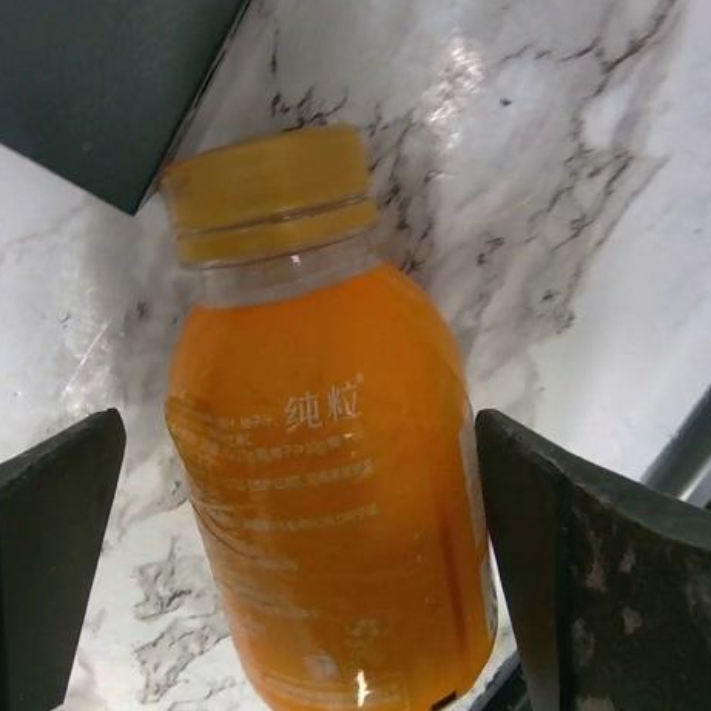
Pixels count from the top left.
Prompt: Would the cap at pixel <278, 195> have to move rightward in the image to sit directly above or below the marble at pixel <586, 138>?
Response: yes

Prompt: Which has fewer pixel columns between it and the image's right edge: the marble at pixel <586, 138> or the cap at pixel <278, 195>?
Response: the marble

